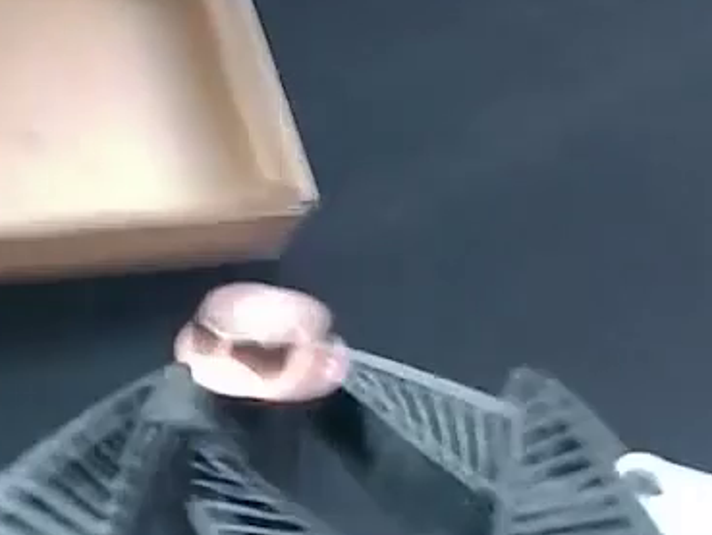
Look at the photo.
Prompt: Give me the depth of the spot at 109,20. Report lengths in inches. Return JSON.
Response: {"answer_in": 12.2}

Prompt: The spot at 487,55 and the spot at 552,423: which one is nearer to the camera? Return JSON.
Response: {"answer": "spot at 552,423"}

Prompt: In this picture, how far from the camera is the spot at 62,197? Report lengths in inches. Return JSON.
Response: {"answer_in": 10.8}

